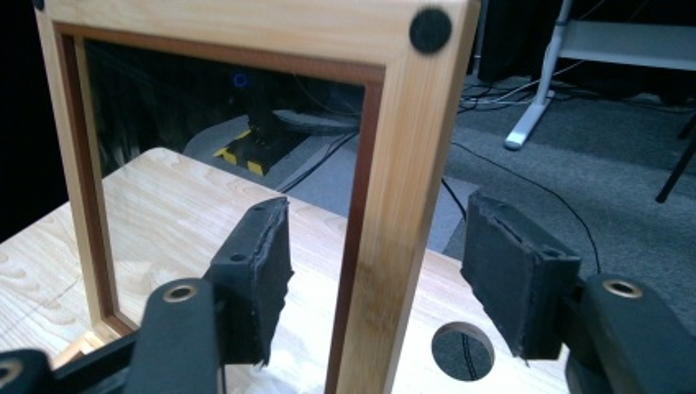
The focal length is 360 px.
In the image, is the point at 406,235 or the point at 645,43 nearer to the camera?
the point at 406,235

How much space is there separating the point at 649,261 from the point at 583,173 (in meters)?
0.405

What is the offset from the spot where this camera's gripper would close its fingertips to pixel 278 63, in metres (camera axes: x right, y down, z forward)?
(-0.031, -0.049, 0.002)

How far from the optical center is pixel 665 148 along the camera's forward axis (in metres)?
1.371

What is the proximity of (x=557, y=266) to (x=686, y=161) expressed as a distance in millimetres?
1515

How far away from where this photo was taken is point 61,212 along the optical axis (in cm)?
48.8

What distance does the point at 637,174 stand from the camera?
1.290m

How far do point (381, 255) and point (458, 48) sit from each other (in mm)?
62

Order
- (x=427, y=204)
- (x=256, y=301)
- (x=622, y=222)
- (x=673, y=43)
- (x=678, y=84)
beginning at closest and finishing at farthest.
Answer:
(x=256, y=301)
(x=427, y=204)
(x=622, y=222)
(x=673, y=43)
(x=678, y=84)

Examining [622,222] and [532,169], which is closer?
[622,222]

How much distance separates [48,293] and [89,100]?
0.309m

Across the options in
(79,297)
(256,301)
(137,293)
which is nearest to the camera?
(256,301)

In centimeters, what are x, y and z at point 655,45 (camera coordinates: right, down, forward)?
(115.2, -56.7, 132.6)

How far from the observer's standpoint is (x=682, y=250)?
1.052m

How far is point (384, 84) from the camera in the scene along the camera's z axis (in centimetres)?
9.8

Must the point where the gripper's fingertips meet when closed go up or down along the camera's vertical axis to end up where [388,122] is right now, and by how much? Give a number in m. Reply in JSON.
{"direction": "up", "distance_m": 0.028}

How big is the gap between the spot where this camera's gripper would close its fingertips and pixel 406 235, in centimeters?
1.2

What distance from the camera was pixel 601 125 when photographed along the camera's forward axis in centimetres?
152.2

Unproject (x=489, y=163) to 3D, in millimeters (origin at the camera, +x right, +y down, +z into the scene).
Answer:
(572, -135, 1430)

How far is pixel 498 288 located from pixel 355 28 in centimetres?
7.6

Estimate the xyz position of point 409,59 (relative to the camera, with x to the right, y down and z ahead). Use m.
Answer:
(0.016, -0.036, 0.093)

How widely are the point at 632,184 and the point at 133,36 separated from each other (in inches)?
61.68

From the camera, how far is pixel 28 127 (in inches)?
36.29

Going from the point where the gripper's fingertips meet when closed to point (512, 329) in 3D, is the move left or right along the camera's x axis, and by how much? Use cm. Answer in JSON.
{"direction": "right", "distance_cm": 2.7}

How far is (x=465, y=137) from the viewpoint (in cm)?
157.4

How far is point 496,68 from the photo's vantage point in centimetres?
183.7

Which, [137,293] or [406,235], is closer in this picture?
[406,235]
